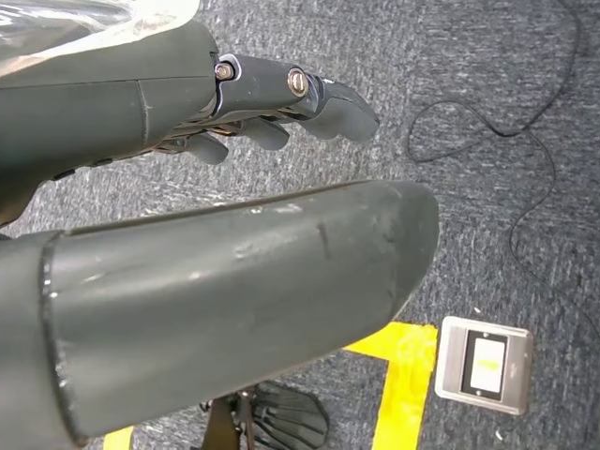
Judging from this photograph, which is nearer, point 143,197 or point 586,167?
point 586,167

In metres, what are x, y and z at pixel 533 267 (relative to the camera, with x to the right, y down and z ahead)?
(0.341, 0.063, 0.619)

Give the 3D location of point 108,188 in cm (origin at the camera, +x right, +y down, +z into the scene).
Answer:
(-41.7, -7.8, 85.2)

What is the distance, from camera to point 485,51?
681mm

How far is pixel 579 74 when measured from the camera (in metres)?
0.641

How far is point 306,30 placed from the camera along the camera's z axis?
0.770 m

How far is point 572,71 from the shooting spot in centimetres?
64.4

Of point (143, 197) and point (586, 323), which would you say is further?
point (143, 197)

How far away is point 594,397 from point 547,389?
0.184ft

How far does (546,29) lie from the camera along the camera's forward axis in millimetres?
661

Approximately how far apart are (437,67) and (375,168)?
0.644ft

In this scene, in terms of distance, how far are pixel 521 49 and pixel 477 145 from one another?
0.167 metres

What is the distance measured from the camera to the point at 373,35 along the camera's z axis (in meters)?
0.734

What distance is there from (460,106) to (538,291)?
0.308m

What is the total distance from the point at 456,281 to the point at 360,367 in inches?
7.91

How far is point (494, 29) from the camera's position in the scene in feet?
2.237

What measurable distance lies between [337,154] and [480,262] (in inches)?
11.37

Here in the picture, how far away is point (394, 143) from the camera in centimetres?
70.1

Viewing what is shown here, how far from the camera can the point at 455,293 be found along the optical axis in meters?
0.641

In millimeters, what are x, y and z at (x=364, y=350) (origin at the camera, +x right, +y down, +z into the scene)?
(102, 201, 660)
